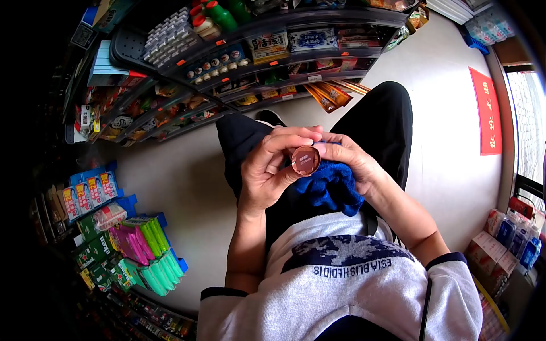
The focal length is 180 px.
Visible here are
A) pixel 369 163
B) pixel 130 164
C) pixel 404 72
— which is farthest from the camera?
pixel 130 164

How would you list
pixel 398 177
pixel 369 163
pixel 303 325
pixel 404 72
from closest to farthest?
pixel 303 325
pixel 369 163
pixel 398 177
pixel 404 72

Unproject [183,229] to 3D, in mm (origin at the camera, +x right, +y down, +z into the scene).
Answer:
(-858, 392, 1167)

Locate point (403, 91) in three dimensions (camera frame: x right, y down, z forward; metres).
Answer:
(0.291, -0.230, 0.341)

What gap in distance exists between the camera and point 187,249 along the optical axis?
1.194 metres

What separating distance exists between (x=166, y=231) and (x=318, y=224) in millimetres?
1441

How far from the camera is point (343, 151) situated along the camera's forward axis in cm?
21.0

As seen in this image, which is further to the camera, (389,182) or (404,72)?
(404,72)

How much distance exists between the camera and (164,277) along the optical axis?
919 millimetres

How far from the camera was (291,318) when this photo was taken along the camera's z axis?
14.5 cm

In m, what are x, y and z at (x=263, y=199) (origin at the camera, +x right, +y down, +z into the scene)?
(-0.034, 0.023, 0.214)

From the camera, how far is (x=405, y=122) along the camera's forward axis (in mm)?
340

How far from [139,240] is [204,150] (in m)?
0.831

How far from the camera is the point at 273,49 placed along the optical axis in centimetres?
37.0

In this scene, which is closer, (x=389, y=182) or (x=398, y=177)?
(x=389, y=182)

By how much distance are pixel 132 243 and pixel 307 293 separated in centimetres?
131.5

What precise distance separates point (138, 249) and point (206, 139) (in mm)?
962

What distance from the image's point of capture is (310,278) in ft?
0.584

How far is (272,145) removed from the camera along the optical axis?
0.168 m

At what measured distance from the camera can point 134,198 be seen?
1.122 meters

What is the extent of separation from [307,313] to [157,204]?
1.501 metres

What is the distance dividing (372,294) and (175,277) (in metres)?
1.519

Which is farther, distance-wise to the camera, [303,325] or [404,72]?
[404,72]
